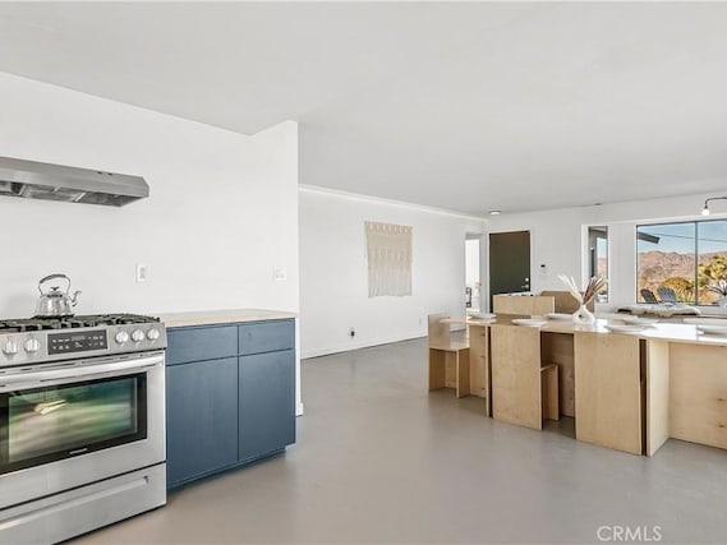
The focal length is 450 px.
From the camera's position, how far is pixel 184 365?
246 centimetres

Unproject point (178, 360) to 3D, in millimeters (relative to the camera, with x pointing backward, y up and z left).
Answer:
(-2433, -483, 1017)

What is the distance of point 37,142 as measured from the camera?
98.3 inches

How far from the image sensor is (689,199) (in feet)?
24.1

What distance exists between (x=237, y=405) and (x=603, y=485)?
2.14 m

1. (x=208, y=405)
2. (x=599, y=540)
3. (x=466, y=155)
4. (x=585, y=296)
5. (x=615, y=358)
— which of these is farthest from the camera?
(x=466, y=155)

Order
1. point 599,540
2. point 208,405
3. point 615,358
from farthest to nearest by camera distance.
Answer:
1. point 615,358
2. point 208,405
3. point 599,540

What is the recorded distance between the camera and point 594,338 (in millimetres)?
3205

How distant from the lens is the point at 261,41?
2.12 m

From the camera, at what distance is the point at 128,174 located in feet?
9.36

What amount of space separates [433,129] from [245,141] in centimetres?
157

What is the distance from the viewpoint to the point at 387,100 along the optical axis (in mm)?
3166

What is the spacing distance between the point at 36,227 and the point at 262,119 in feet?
5.10

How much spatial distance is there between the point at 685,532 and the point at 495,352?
1.76 metres

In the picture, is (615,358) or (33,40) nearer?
(33,40)

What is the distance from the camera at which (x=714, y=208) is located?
281 inches

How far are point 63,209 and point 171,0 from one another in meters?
1.47

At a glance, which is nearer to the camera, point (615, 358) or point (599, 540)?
point (599, 540)

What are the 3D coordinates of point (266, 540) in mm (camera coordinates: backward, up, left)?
(-2009, -1206, 438)

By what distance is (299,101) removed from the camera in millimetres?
2862

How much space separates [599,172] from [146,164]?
514 centimetres

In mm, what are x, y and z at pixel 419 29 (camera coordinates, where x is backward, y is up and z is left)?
(-2050, 1099, -253)
